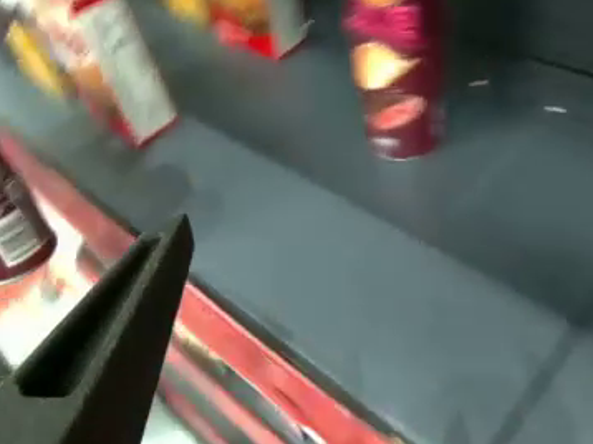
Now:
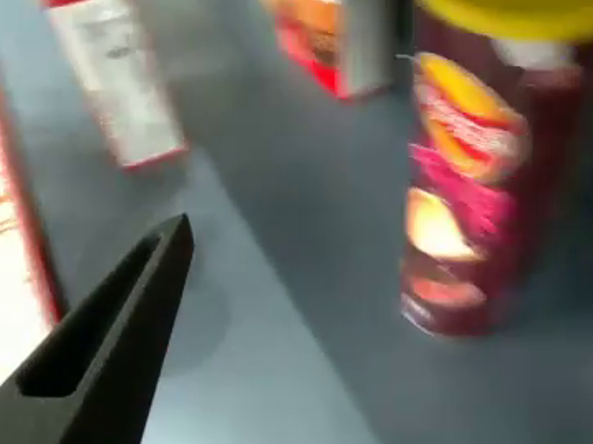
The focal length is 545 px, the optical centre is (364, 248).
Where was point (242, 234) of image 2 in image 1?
[244, 156]
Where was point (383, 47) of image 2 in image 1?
[298, 5]
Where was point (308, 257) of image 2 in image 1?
[298, 153]
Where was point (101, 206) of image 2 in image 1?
[131, 175]
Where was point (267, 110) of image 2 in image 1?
[227, 83]
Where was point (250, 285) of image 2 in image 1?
[264, 181]
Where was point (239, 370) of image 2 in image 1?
[279, 228]
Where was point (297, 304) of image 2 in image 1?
[302, 180]
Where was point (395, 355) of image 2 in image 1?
[382, 184]
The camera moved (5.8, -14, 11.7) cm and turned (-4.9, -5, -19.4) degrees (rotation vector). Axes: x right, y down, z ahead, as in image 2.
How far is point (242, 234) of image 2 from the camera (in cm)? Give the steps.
Match in image 1: (244, 156)
Lens distortion: small
Corrected for the turn = (244, 156) rotated by (4.9, 5, 19.4) degrees = (336, 82)
Shift in y = 82 - 234 = -152 px
Pixels from centre = 82 - 248 = -166 px
Depth = (focal length × move down - pixels from centre × move ahead) / shift = (545 × (-14) - (-166) × 11.7) / (-152) = (-7630 - (-1942.2)) / (-152) = -5687.8 / (-152) = 37.4 cm
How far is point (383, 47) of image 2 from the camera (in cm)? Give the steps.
Match in image 1: (298, 5)
Lens distortion: small
Corrected for the turn = (298, 5) rotated by (4.9, 5, 19.4) degrees = (439, -53)
Shift in y = -53 - 47 = -100 px
Pixels from centre = -53 - 248 = -301 px
Depth = (focal length × move down - pixels from centre × move ahead) / shift = (545 × (-14) - (-301) × 11.7) / (-100) = (-7630 - (-3521.7)) / (-100) = -4108.3 / (-100) = 41.1 cm
